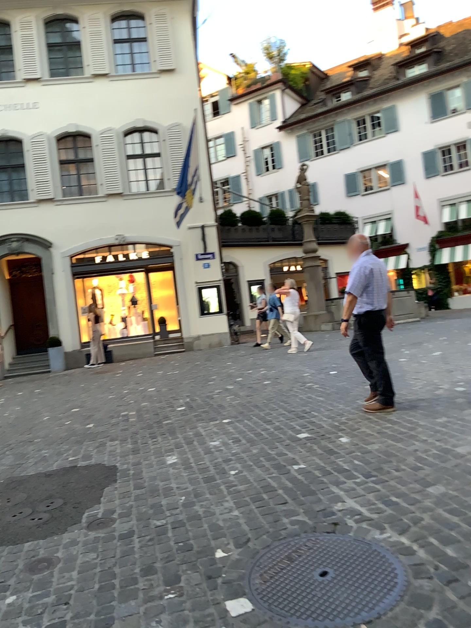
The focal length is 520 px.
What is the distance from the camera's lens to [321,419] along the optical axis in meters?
4.75

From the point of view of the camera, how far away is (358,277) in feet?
15.3

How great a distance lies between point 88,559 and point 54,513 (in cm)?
77

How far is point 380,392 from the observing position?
469cm

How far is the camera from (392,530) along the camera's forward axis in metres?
2.64

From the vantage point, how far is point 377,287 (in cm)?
467

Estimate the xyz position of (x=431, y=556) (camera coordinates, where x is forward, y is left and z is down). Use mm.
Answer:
(2369, -899, 1137)

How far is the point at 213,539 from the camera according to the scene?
8.97 ft

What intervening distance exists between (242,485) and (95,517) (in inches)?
37.1

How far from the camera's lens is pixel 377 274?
467 cm

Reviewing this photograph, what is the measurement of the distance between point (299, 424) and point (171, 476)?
142 cm

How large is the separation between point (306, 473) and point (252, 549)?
0.99 m

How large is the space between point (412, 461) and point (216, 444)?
1635mm

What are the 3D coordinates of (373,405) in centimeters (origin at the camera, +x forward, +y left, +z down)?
(473, -126, 89)

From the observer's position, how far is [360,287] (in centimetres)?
466

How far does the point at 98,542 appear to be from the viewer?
2.88m

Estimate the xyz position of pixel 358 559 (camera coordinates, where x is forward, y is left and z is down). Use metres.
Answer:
(2.43, -0.58, 1.18)
